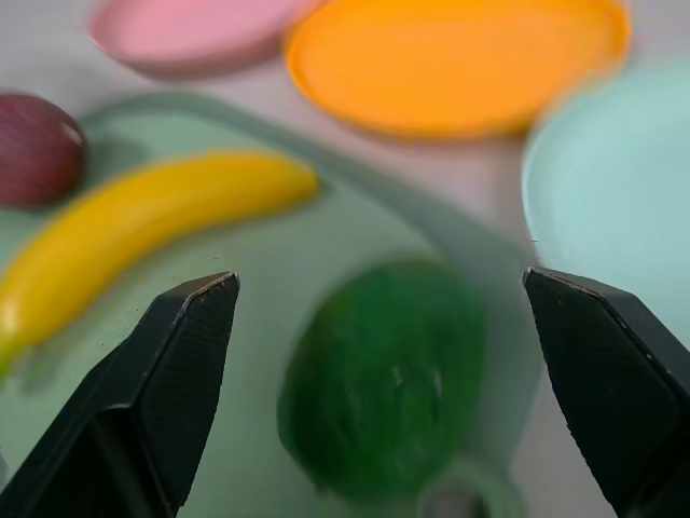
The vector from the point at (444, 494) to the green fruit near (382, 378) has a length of 35 millimetres.
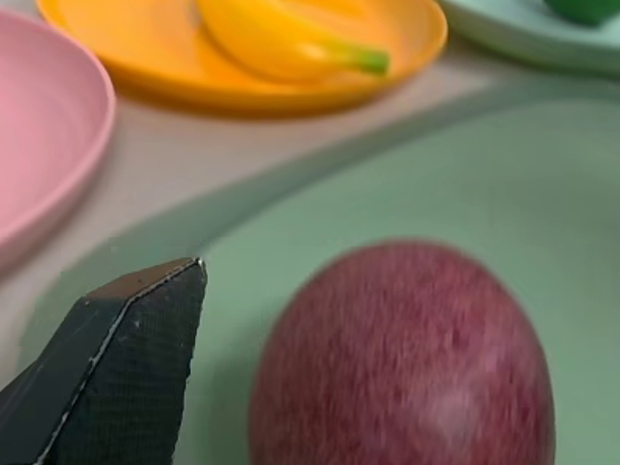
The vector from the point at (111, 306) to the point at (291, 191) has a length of 141 millimetres.
